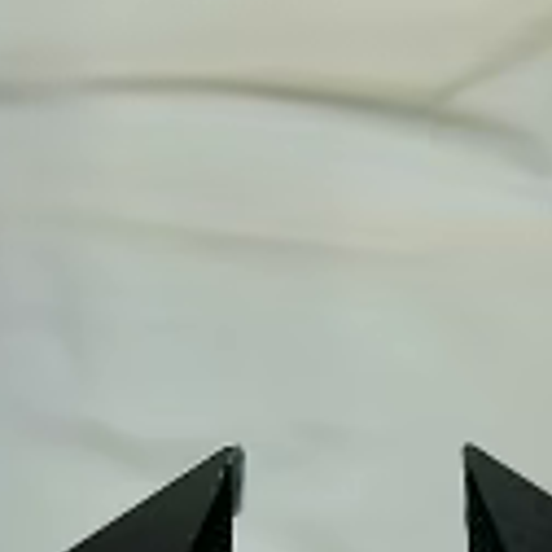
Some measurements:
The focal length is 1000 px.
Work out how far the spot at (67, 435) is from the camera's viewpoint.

It's 40.6 cm away.

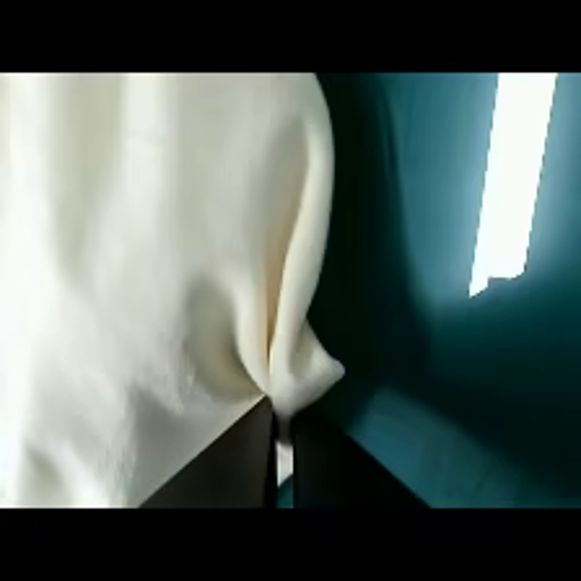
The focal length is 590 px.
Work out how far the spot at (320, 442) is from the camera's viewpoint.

It's 13.1 cm away.

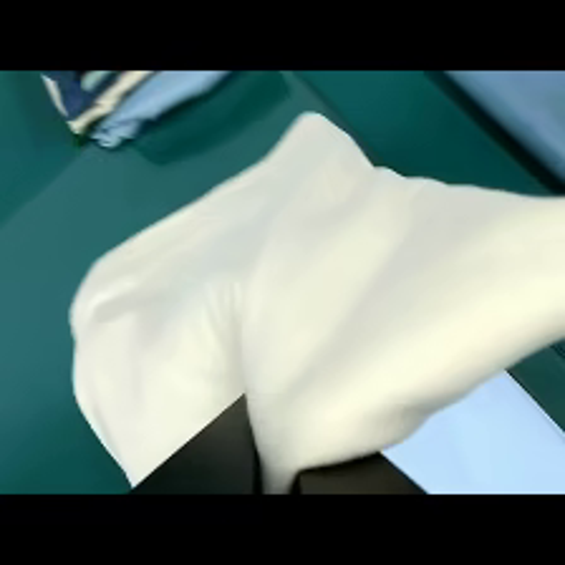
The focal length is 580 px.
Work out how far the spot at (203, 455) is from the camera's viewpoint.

It's 12.3 cm away.

